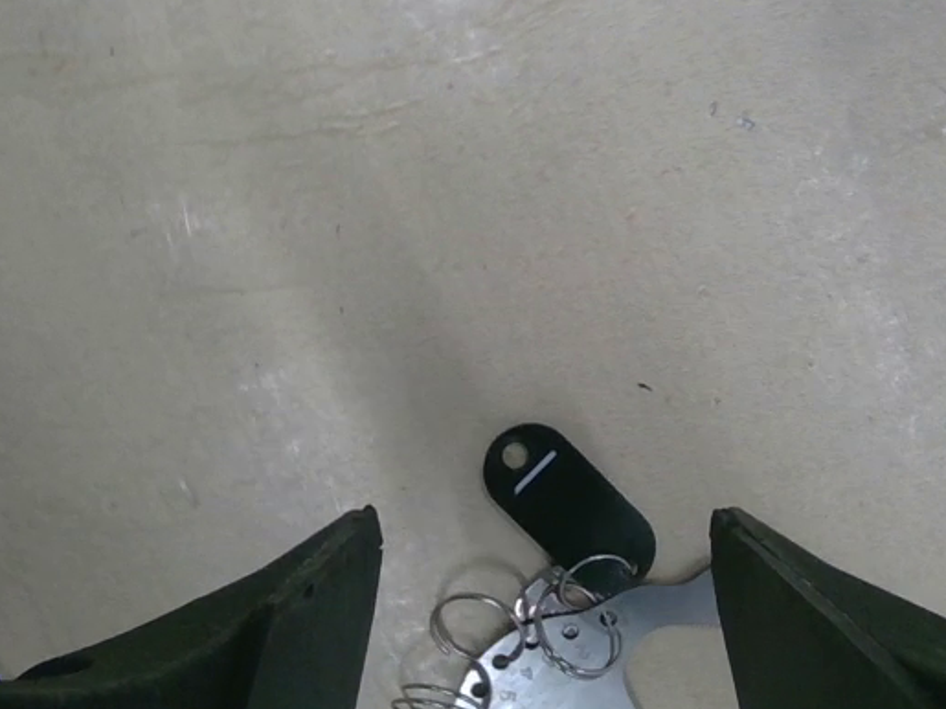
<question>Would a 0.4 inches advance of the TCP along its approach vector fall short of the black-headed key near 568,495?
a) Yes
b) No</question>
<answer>a</answer>
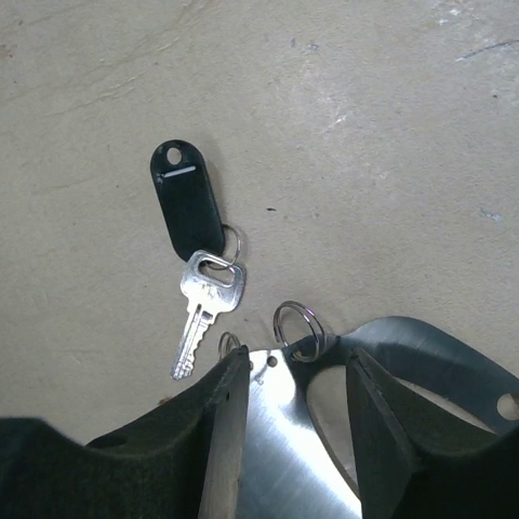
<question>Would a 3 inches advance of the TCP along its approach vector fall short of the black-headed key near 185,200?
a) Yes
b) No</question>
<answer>b</answer>
